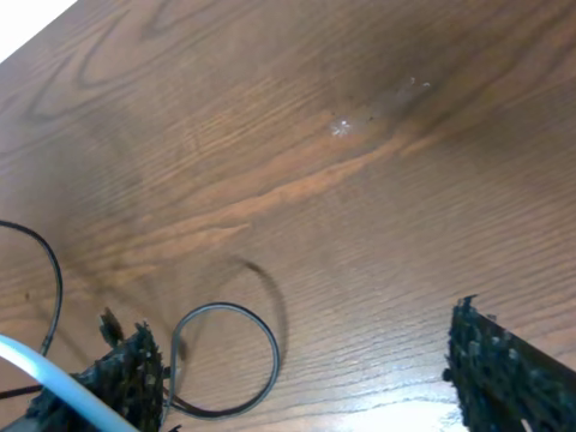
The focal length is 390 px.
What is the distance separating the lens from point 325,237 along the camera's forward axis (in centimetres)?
31.3

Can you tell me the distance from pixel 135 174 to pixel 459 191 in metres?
0.31

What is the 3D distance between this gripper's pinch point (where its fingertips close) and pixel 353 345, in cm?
21.6

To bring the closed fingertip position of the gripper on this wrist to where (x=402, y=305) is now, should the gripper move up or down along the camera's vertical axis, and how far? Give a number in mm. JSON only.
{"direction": "down", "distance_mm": 31}

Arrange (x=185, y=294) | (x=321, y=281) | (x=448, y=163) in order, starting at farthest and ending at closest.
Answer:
(x=185, y=294) > (x=321, y=281) > (x=448, y=163)

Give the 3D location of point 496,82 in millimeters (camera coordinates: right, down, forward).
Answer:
(150, -96, 275)

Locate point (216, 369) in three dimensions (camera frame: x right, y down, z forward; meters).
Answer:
(-0.062, 0.133, 0.339)

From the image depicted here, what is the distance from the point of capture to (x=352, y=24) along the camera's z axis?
324 millimetres

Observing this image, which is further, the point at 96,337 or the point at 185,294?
the point at 96,337

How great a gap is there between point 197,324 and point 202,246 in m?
0.07

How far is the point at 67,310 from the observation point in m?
0.42

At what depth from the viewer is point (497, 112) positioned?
273mm

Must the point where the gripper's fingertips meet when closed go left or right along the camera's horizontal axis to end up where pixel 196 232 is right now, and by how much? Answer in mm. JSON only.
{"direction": "left", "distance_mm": 86}

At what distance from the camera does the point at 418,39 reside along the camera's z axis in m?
0.30

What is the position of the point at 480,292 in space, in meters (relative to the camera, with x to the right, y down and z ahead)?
(0.133, 0.052, 0.265)

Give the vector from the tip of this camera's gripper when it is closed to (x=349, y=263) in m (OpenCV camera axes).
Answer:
(0.047, 0.003, 0.209)

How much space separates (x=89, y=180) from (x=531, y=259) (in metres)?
0.42

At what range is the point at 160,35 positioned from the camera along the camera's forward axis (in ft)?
1.34

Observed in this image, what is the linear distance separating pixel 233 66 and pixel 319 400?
0.988ft

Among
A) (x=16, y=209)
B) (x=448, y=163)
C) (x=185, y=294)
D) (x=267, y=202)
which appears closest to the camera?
(x=448, y=163)

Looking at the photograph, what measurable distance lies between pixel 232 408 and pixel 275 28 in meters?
0.34

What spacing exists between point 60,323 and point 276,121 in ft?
1.04

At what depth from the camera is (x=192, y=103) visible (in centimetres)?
38.2

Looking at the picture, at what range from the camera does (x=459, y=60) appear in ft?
0.94

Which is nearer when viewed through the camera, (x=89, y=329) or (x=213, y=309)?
(x=213, y=309)

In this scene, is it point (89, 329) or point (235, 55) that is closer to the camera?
point (235, 55)

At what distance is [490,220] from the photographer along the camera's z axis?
0.878ft
